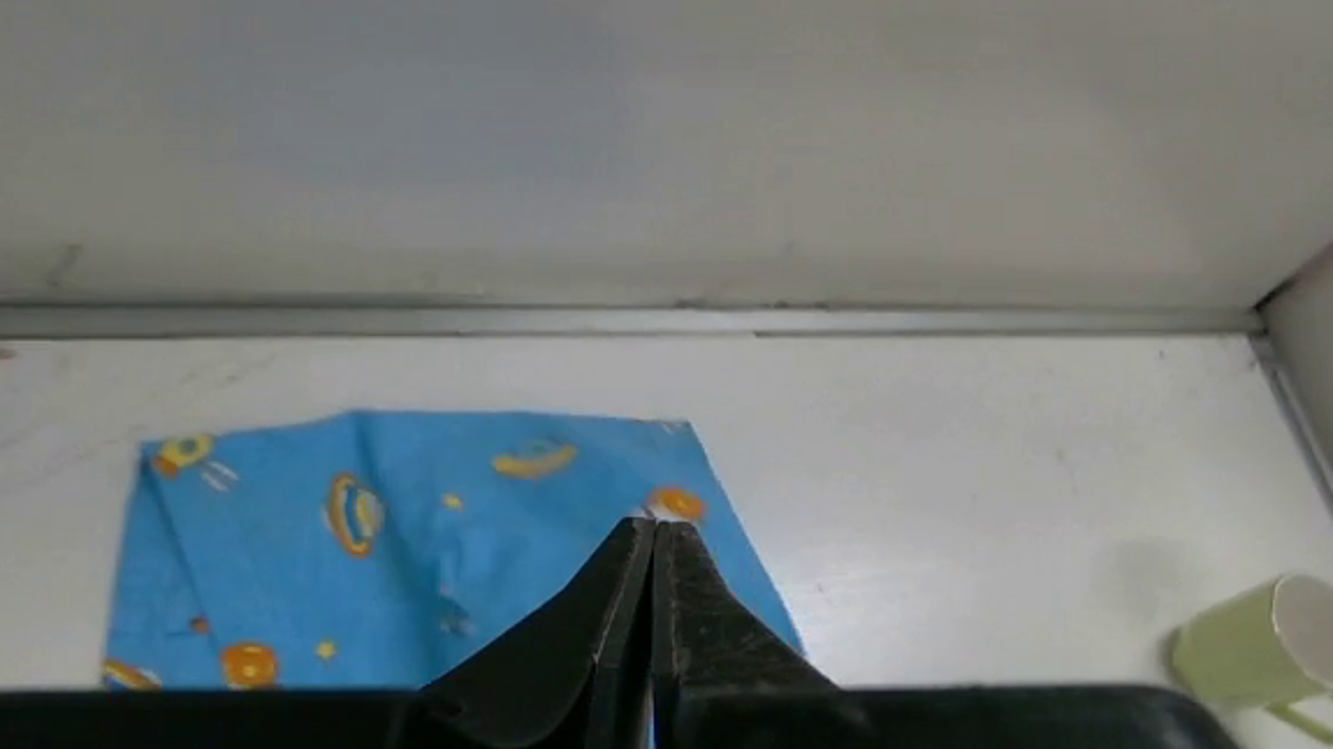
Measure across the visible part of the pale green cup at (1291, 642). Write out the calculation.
Real size ~ 9.7 cm
Edge pixels: (1268, 711), (1313, 579)
Size in pixels = sqrt((1313 - 1268)**2 + (711 - 579)**2) = 139 px
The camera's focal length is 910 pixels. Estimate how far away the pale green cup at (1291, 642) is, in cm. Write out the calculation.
Depth = focal length * real size / size in pixels = 910 * 9.7 / 139 = 63.5 cm
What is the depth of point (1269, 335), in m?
0.909
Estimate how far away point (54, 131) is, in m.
0.472
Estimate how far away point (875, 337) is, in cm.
76.3
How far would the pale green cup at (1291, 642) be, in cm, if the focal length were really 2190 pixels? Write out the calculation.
Depth = focal length * real size / size in pixels = 2190 * 9.7 / 139 = 152.8 cm
